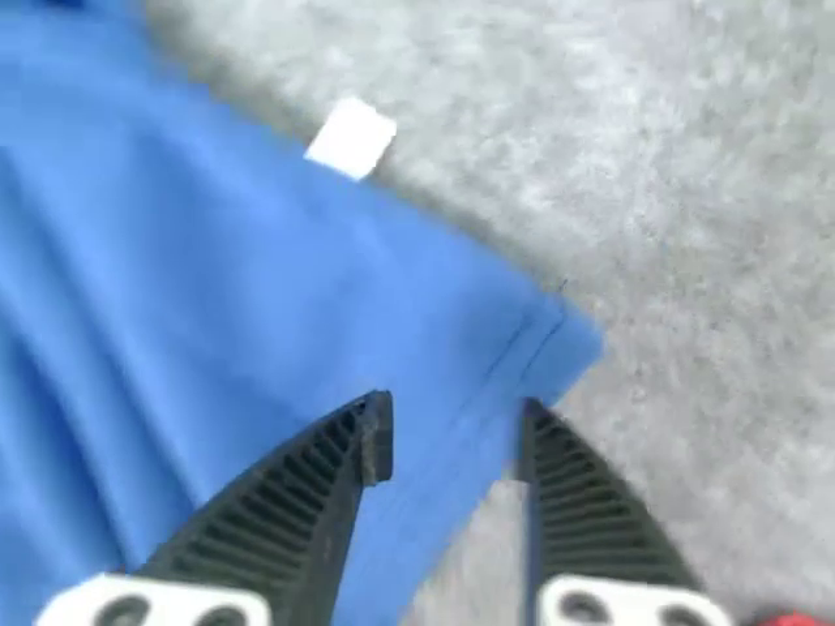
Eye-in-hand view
- Teleop here, how wide is the white label so I can set the jaws (centimetres)? Number only.
= 1.6
- Distance of the white label from the lens (centimetres)? Number only.
= 14.1
